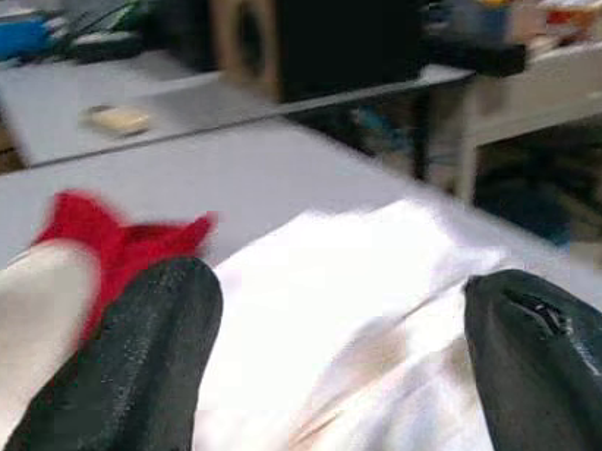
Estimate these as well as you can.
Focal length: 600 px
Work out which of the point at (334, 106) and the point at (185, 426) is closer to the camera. The point at (185, 426).
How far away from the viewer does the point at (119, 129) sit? 82.4 cm.
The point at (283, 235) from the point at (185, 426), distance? 31.3 cm.
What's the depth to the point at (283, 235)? 39.3 cm.
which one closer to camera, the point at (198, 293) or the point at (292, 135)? The point at (198, 293).
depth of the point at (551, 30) 115.8 cm.
